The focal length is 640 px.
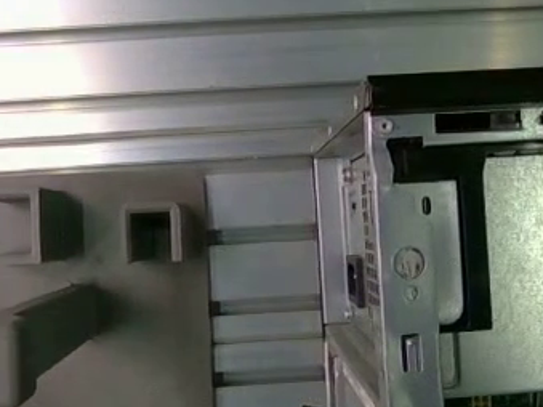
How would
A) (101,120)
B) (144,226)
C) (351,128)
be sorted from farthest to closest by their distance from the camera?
(101,120), (144,226), (351,128)

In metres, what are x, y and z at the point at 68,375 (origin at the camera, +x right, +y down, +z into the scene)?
(-0.112, 0.095, 0.347)

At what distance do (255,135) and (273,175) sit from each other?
0.025 meters

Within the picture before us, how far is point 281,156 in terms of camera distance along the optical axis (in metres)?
0.361

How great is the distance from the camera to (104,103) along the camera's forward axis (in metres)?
0.358

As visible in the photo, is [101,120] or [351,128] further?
[101,120]

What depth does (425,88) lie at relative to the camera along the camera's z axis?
0.629 ft

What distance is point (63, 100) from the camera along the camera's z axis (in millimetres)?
358

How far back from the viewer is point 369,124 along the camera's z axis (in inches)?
7.73

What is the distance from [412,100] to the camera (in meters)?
0.192

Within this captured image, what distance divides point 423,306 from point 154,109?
0.723 feet

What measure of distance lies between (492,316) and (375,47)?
0.212m

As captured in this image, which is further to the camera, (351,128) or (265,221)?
(265,221)

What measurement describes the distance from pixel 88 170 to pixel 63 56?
2.64 inches

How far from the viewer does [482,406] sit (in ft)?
1.091

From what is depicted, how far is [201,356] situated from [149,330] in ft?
0.104

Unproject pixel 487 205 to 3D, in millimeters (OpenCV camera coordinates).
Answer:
(68, 1, 201)

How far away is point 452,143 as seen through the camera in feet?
0.638

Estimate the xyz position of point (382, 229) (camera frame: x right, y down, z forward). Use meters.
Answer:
(0.033, 0.008, 0.189)

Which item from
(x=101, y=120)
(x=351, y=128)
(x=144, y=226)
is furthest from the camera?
(x=101, y=120)

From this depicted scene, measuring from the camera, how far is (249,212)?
0.360 meters

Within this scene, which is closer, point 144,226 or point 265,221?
point 144,226
